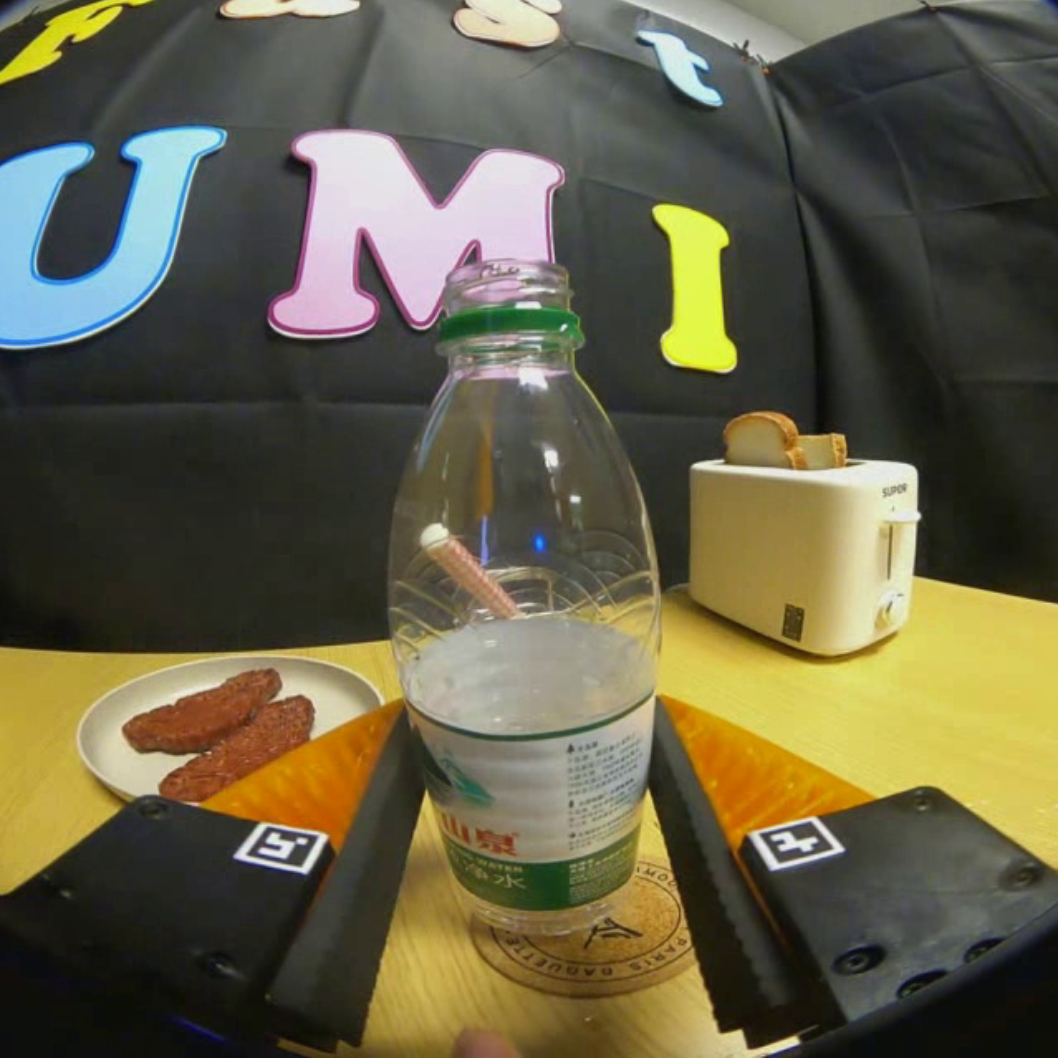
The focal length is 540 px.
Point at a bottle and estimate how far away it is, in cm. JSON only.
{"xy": [525, 591], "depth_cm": 9.9}
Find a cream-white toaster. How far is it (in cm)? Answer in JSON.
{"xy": [805, 533], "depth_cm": 36.2}
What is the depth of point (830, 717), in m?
0.28
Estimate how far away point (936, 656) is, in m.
0.33
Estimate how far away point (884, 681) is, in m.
0.31
